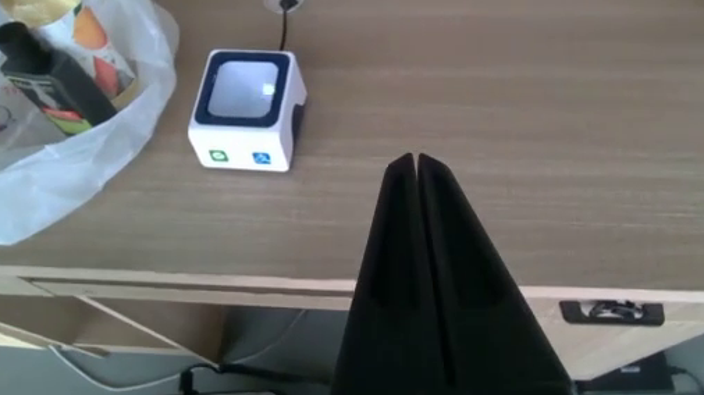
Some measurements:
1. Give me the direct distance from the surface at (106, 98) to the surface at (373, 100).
Around 291 mm
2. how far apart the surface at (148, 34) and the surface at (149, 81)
Around 72 mm
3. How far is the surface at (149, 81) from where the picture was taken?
Around 484 mm
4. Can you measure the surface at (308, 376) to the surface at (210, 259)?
Around 690 mm
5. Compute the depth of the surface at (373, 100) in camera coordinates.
Around 505 mm
